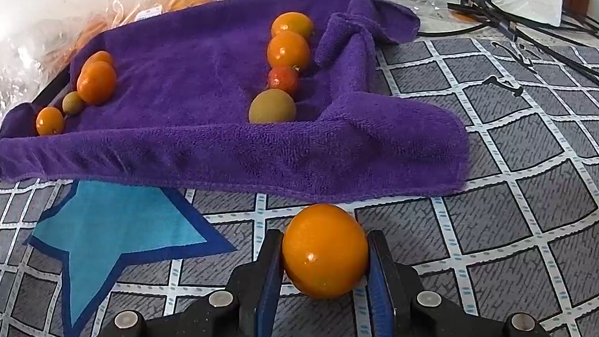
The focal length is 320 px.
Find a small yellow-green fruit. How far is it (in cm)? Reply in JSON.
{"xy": [274, 104], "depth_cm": 17.0}
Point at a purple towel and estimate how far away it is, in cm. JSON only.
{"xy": [191, 69], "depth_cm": 25.2}
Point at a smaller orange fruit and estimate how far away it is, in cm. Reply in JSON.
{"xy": [291, 21], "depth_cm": 23.6}
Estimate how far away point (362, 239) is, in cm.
10.7
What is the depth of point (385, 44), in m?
0.241
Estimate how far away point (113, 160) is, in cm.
15.9
